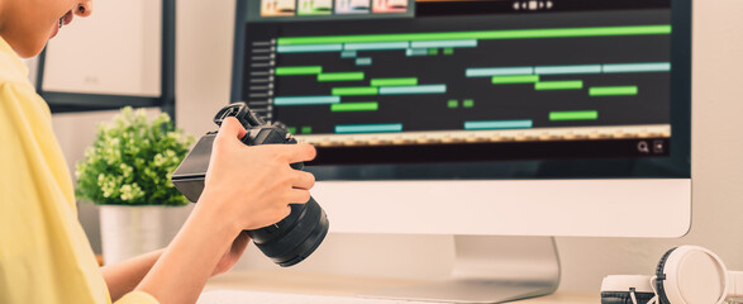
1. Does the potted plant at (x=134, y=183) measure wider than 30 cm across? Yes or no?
No
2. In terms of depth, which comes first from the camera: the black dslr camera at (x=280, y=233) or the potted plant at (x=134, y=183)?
The black dslr camera
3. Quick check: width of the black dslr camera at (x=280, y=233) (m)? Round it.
Approx. 0.15 m
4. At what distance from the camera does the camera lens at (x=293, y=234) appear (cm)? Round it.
Approx. 116 cm
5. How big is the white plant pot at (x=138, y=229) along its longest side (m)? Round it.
Approx. 0.13 m
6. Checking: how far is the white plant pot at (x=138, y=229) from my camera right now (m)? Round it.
Approx. 1.68 m
